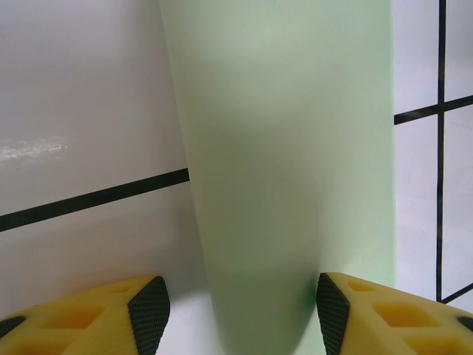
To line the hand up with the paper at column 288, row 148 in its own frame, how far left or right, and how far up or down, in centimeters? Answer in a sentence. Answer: Move 1.6cm right and 3.9cm up.
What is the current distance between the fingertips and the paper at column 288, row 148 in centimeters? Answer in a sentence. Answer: Distance is 4.7cm.
